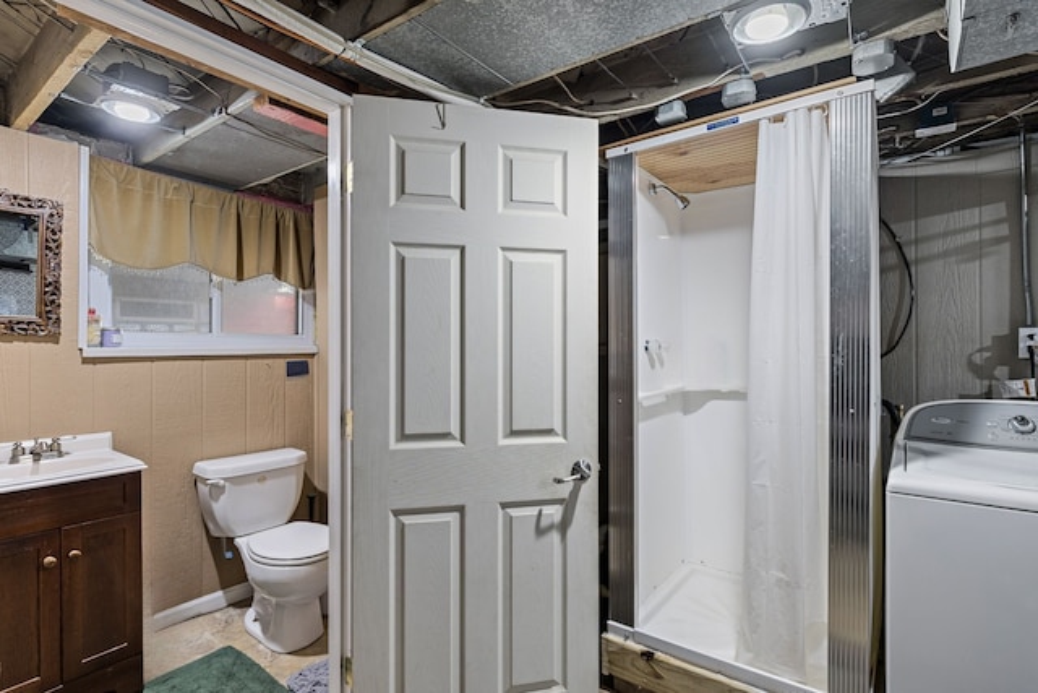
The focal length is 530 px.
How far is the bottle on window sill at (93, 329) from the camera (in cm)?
231.4
